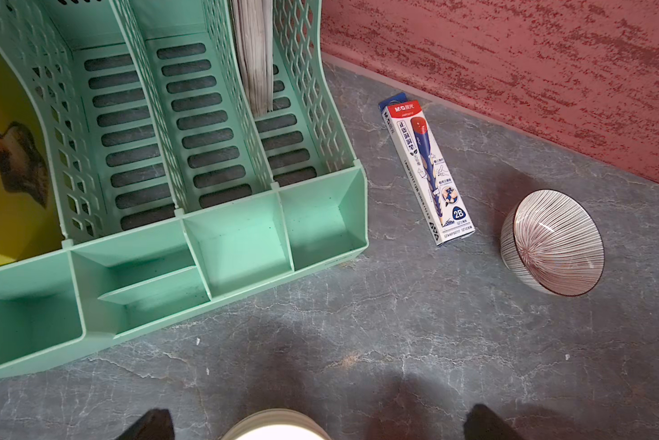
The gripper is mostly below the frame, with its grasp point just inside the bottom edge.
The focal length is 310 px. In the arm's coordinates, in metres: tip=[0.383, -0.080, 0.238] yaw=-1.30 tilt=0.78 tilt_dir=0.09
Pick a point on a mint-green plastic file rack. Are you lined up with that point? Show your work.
Mint-green plastic file rack: at (225, 218)
Where the gripper would land if it went straight down: (278, 369)
Error right in the picture ~ -0.054 m
Error up in the picture ~ 0.123 m
Picture right, in the arm's axes = (cos(yaw), sin(yaw)) = (cos(-1.30), sin(-1.30)) = (0.267, -0.964)
Picture up, in the arm's axes = (-sin(yaw), cos(yaw)) = (0.964, 0.267)
Move = error right * picture right + error up * picture up = -0.054 * (0.267, -0.964) + 0.123 * (0.964, 0.267) = (0.104, 0.085) m
New position = tip + move = (0.383, -0.080) + (0.104, 0.085) = (0.487, 0.005) m
Length of the move = sqrt(0.104**2 + 0.085**2) = 0.134 m
Lined up (within 0.02 m)? 0.134 >= 0.02, so no
